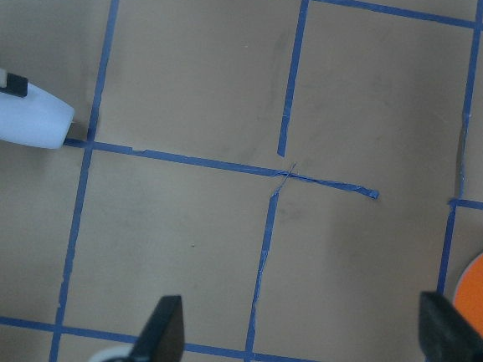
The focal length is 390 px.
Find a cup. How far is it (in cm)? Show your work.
Position in the image: (34, 119)
Endpoints: (30, 145), (39, 89)
Size in pixels = √((39 - 30)² + (145 - 89)²) = 57 px
Real size ≈ 6.6 cm
Distance = focal length · real size / size in pixels = 390 · 6.6 / 57 = 45.2 cm
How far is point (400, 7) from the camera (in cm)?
52.6
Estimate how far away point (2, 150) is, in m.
0.503
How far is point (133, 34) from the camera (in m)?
0.512
